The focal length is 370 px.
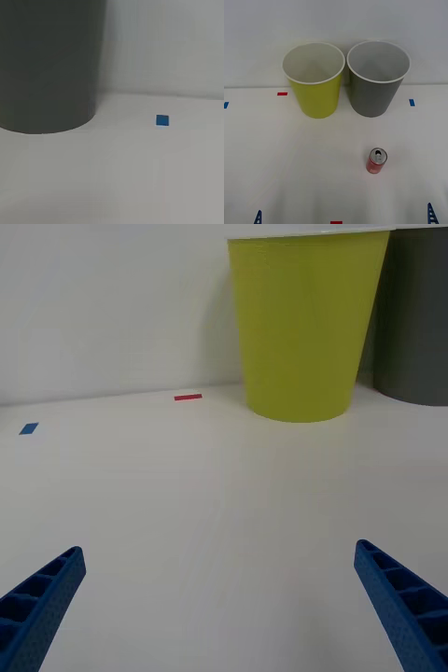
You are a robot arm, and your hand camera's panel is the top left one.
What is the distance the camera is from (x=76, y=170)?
41.3 cm

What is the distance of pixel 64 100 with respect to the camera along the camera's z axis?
0.49 meters

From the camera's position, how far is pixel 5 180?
390 mm

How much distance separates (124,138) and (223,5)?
26.9 cm

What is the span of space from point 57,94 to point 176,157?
0.564 feet

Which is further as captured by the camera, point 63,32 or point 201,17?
point 201,17

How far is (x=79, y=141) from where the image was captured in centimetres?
48.0

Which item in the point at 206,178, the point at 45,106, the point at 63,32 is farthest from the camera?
the point at 45,106

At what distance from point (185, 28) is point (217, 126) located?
17.1 centimetres

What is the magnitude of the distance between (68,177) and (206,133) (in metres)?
0.22

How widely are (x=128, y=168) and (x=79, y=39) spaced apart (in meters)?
0.17

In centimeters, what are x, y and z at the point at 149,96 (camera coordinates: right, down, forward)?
(6.6, -2.5, 64.5)

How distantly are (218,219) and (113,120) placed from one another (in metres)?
0.25

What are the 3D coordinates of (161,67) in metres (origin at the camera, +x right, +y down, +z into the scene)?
(0.085, -0.073, 0.634)

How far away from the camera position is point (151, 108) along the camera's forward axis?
1.953ft

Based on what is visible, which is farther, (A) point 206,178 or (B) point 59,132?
(B) point 59,132

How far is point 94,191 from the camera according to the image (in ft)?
1.23

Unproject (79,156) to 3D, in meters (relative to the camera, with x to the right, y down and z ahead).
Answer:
(-0.040, 0.055, 0.443)

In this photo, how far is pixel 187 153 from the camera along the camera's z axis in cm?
46.1

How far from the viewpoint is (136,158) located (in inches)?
17.50

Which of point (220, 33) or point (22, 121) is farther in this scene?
point (220, 33)

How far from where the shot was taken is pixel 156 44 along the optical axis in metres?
0.62

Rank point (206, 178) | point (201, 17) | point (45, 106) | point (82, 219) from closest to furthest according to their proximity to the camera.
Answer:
point (82, 219) → point (206, 178) → point (45, 106) → point (201, 17)
